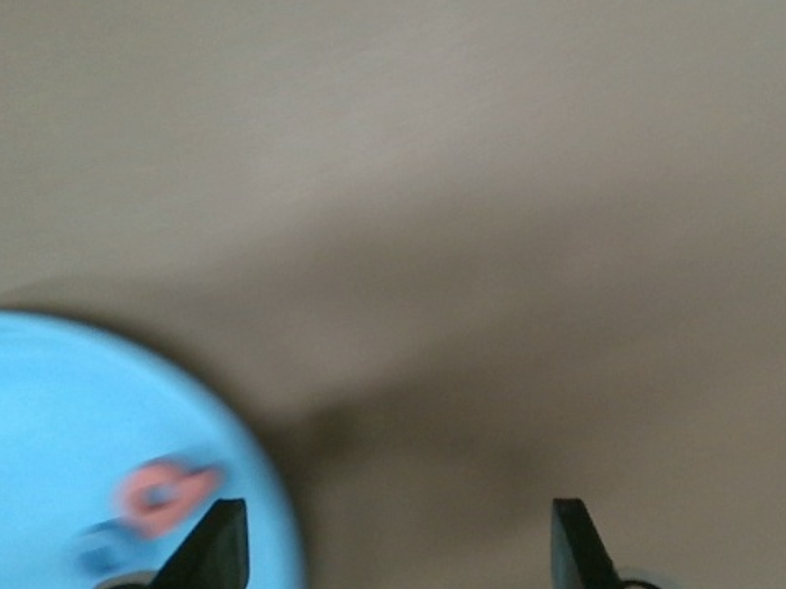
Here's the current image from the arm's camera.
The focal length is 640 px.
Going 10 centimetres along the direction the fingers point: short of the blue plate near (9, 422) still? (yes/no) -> No.
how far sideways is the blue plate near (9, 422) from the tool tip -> It's 14.3 centimetres left.
